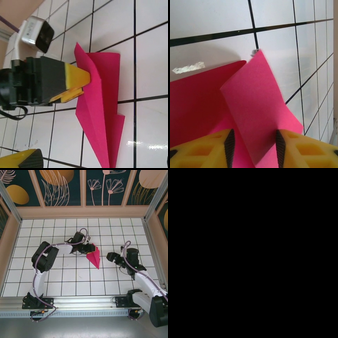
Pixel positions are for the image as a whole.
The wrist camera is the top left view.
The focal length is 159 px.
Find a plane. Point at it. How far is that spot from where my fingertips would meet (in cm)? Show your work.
Where the fingertips would meet: at (105, 156), depth: about 9.3 cm
Plane: at (102, 108), depth: about 21.4 cm
Forward = object depth - fingertip depth = 21.4 - 9.3 = 12.1 cm
Right of the fingertips: about -0.2 cm
Down from the fingertips: about -2.0 cm
Straight-line distance = sqrt(forward^2 + right^2 + down^2) = sqrt(12.1^2 + (-0.2)^2 + (-2.0)^2) = 12.3 cm
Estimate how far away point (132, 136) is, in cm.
20.5
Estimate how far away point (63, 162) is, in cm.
28.7
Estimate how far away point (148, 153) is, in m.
0.187
